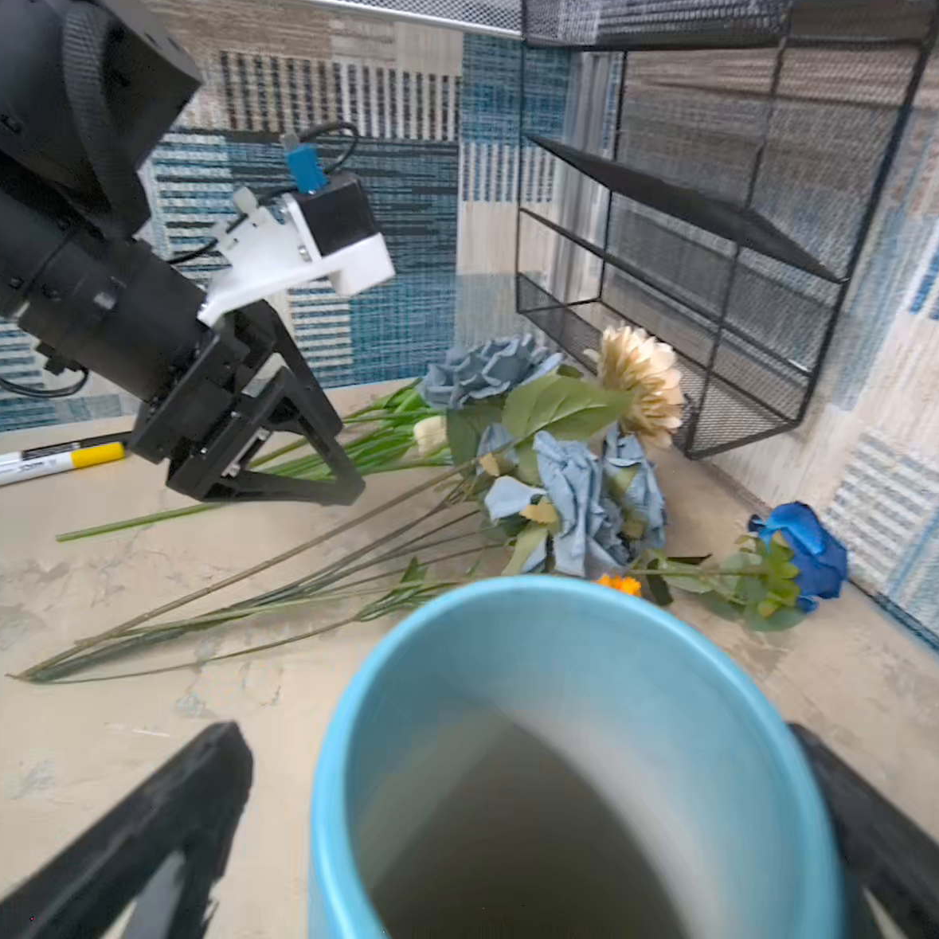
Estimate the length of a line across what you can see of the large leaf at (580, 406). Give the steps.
Real span ≈ 8.4 cm
Endpoints: (504, 408), (627, 406)
Span in the image = √((627 − 504)² + (408 − 406)²) = 123 px
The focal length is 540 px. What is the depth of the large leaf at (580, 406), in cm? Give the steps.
Distance from the camera = focal length × real span / span in the image = 540 × 8.4 / 123 = 36.9 cm
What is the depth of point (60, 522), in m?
0.422
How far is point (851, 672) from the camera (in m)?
0.361
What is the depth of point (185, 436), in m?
0.237
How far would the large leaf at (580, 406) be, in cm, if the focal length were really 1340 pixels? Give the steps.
Distance from the camera = focal length × real span / span in the image = 1340 × 8.4 / 123 = 91.5 cm
